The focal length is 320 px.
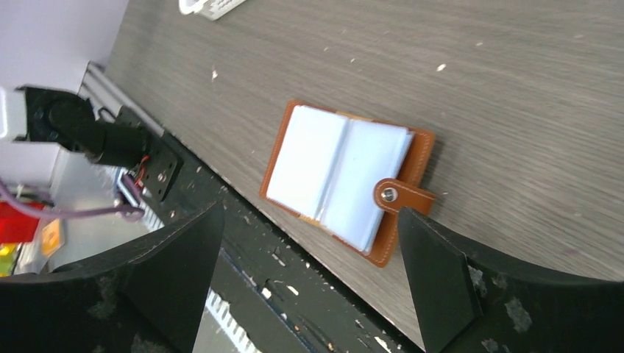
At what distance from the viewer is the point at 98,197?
54.2 centimetres

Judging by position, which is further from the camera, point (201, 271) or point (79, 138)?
point (79, 138)

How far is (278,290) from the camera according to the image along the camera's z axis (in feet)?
1.011

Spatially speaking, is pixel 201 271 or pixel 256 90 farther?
pixel 256 90

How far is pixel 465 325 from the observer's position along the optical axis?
84 millimetres

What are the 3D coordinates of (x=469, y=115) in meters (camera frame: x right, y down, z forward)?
(0.112, -0.045, 0.228)

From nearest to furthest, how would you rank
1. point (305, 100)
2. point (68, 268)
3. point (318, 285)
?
point (68, 268) → point (318, 285) → point (305, 100)

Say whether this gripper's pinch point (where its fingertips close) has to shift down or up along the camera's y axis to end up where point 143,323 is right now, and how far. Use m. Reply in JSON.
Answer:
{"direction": "down", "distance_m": 0.021}

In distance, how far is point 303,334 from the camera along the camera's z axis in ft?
0.942

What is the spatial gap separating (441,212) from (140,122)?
443 millimetres

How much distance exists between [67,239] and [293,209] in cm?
54.6

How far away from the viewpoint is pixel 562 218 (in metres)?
0.193

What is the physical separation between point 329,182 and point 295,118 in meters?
0.075

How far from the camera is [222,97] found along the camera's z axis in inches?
15.24

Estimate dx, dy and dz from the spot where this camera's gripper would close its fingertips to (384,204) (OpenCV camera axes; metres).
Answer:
(0.049, 0.000, 0.058)

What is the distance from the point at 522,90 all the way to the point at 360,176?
12.4 cm

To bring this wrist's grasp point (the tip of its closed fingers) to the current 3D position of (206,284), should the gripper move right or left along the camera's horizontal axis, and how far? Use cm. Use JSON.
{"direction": "left", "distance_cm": 4.1}

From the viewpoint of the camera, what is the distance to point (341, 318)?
0.268 metres

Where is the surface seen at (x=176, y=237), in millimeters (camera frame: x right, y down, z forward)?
(-44, 19, 102)

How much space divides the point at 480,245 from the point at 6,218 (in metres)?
0.871

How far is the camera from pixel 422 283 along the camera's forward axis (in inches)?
4.59

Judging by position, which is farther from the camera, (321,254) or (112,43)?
(112,43)

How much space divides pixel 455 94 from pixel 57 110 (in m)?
0.410

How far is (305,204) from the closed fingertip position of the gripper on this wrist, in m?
0.140

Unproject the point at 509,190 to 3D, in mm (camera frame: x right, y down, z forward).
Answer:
(130, 9, 210)

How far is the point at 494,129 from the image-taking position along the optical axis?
0.716 feet

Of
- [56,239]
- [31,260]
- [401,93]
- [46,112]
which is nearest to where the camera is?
[401,93]
